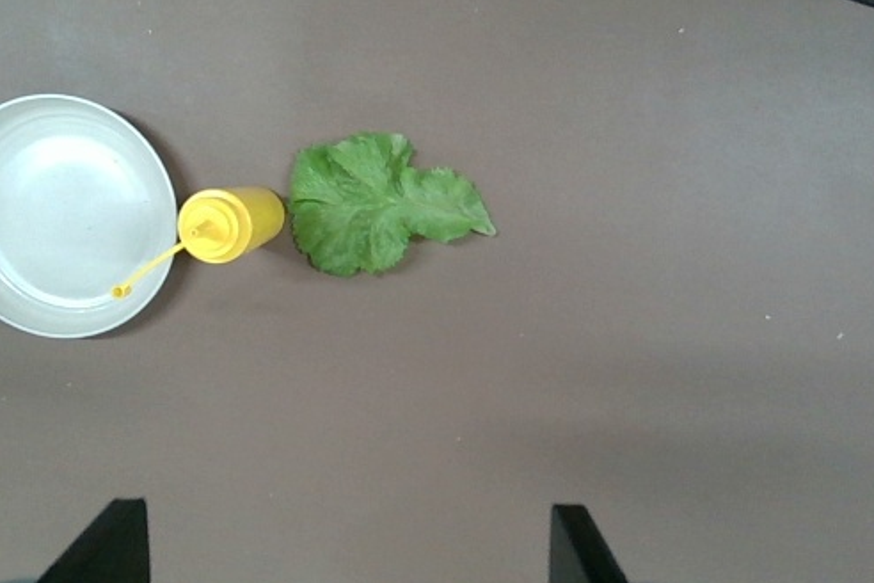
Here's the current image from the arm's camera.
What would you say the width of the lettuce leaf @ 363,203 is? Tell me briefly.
Just about 14.2 centimetres.

